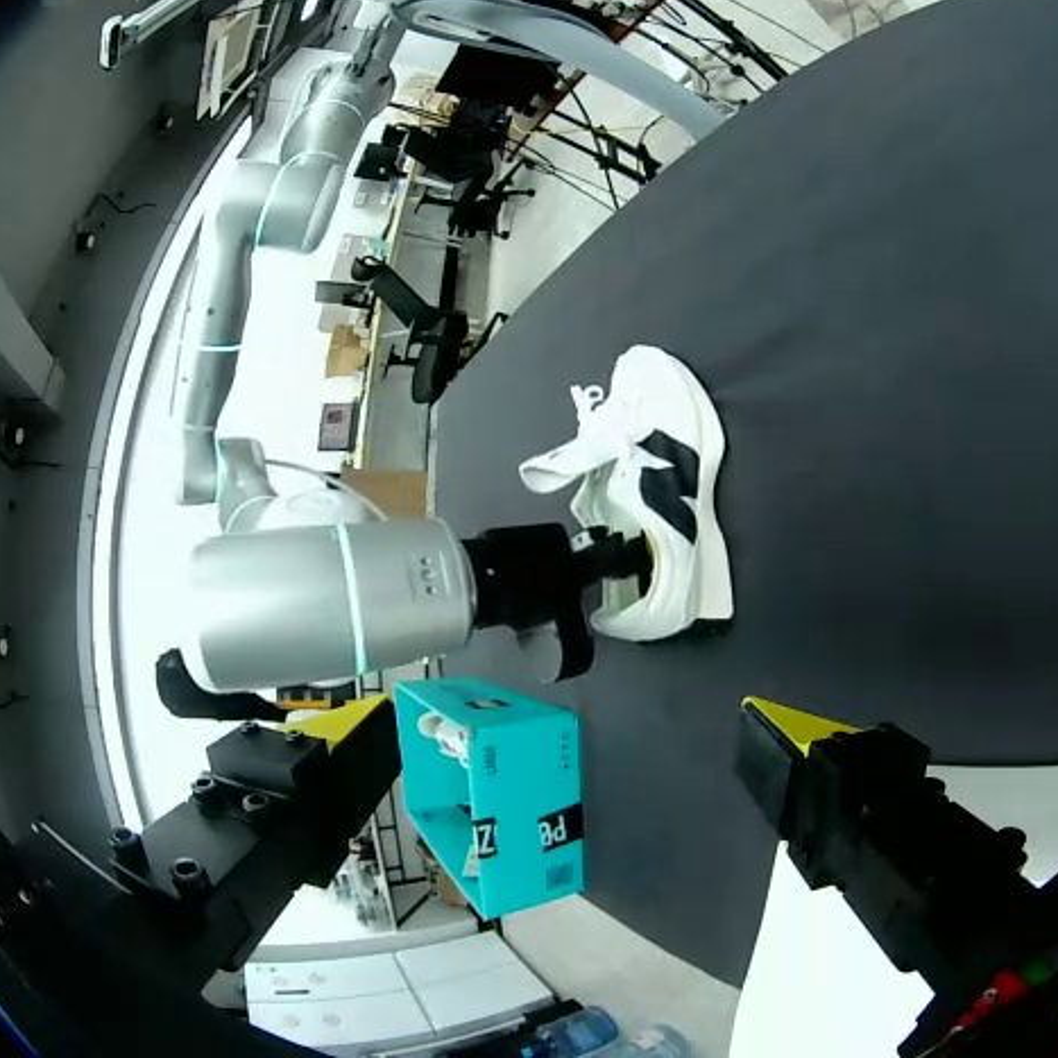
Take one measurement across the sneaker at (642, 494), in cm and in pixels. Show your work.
Real size: about 24.7 cm
Opposite edges: (591, 388), (703, 620)
Apparent size = sqrt((703 - 591)^2 + (620 - 388)^2) = 258 px
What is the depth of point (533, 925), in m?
2.135
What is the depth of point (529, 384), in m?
0.765
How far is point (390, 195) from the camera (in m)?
3.520
